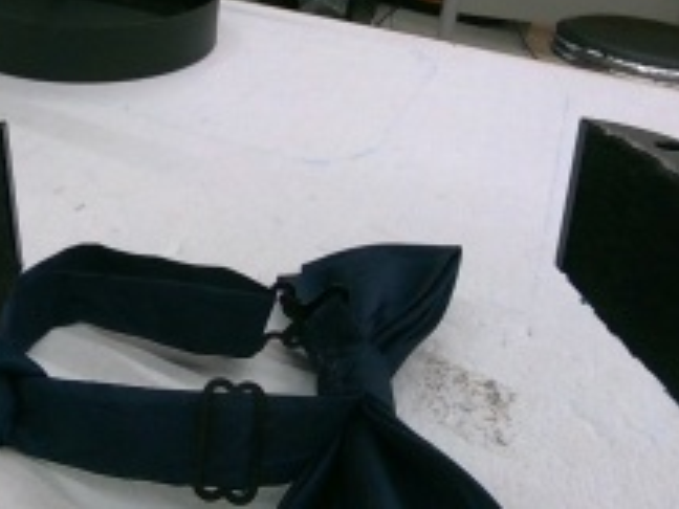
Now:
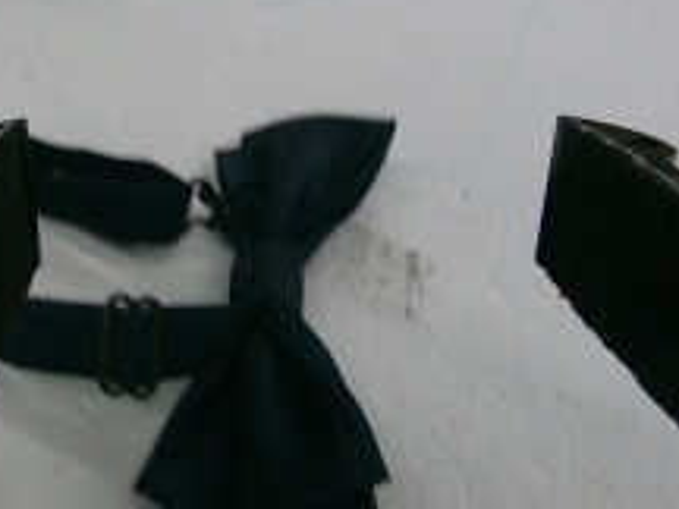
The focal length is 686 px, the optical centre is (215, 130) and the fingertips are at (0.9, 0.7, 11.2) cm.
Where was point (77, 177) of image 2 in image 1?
[148, 280]
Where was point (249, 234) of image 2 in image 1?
[335, 340]
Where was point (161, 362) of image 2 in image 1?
[261, 461]
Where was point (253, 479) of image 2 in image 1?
out of view
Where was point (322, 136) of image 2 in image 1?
[392, 258]
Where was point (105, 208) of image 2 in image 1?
[180, 314]
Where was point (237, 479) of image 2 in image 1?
out of view
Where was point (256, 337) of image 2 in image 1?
[359, 434]
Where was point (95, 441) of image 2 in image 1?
out of view
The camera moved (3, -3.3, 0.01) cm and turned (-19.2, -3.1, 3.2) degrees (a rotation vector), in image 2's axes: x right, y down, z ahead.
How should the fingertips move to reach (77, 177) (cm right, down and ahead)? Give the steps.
Match in image 1: (148, 280)
Lens distortion: small
With the camera's turn undone = (148, 280) rotated by (19.2, 3.1, -3.2) degrees = (188, 50)
Shift in y = 50 - 177 = -127 px
Pixels from centre = 50 - 130 = -80 px
Depth = (focal length × move down - pixels from centre × move ahead) / shift = (686 × (-3.3) - (-80) × 0.01) / (-127) = (-2263.8 - (-0.8)) / (-127) = -2263 / (-127) = 17.8 cm
Right of the camera = (x - centre x) × depth / focal length = (77 - 215) × 17.8 / 686 = -3.6 cm
Down from the camera = (y - centre y) × depth / focal length = (177 - 130) × 17.8 / 686 = 1.2 cm
From the fingertips = (right, down, depth) - fingertips = (-3.6, 1.2, 17.8) - (0.9, 0.7, 11.2) = (-4.5, 0.5, 6.6) cm
If I closed now, would that point be between the fingertips? no
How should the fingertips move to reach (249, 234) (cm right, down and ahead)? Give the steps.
Match in image 1: (335, 340)
Lens distortion: small
With the camera's turn undone = (335, 340) rotated by (19.2, 3.1, -3.2) degrees = (373, 97)
Shift in y = 97 - 234 = -137 px
Pixels from centre = 97 - 130 = -33 px
Depth = (focal length × move down - pixels from centre × move ahead) / shift = (686 × (-3.3) - (-33) × 0.01) / (-137) = (-2263.8 - (-0.33)) / (-137) = -2263.47 / (-137) = 16.5 cm
Right of the camera = (x - centre x) × depth / focal length = (249 - 215) × 16.5 / 686 = 0.8 cm
Down from the camera = (y - centre y) × depth / focal length = (234 - 130) × 16.5 / 686 = 2.5 cm
From the fingertips = (right, down, depth) - fingertips = (0.8, 2.5, 16.5) - (0.9, 0.7, 11.2) = (-0.1, 1.8, 5.3) cm
If I closed now, would that point be between the fingertips? no
